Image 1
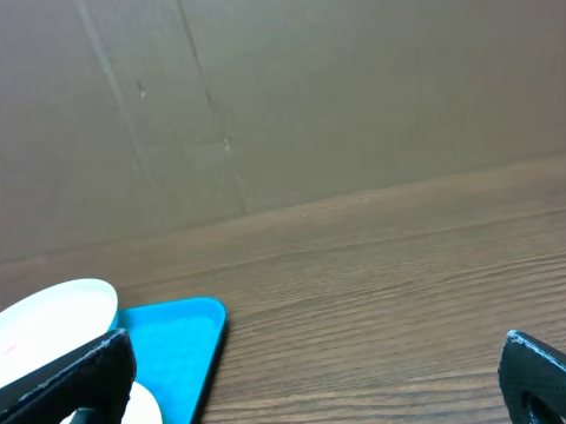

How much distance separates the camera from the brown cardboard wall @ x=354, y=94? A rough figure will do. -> ~22 inches
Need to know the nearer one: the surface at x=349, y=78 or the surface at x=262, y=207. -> The surface at x=349, y=78
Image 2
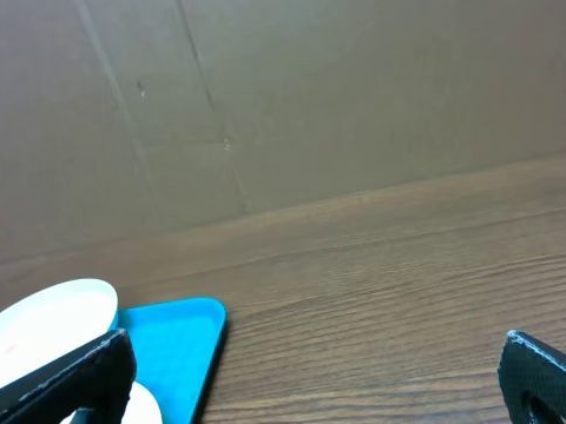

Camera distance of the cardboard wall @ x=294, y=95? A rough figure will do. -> ~23 inches
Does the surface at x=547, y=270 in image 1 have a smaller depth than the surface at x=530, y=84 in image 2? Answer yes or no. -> Yes
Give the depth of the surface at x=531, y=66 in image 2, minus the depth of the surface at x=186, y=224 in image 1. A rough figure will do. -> -7 inches
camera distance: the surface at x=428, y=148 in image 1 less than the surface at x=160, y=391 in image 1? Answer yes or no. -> No
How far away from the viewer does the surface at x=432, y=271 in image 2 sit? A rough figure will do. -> ~15 inches
